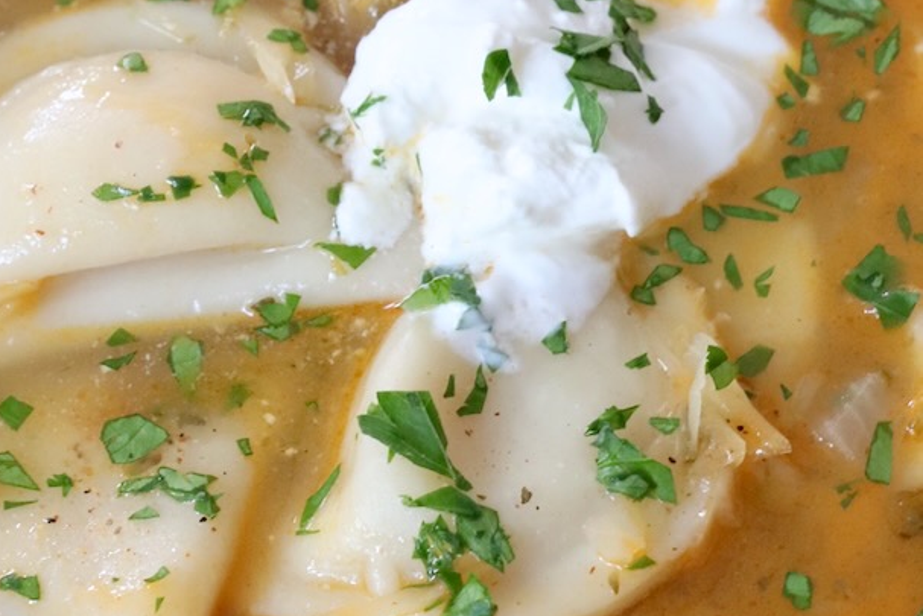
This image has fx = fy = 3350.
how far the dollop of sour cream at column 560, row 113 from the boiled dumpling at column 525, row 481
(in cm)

4.0 centimetres

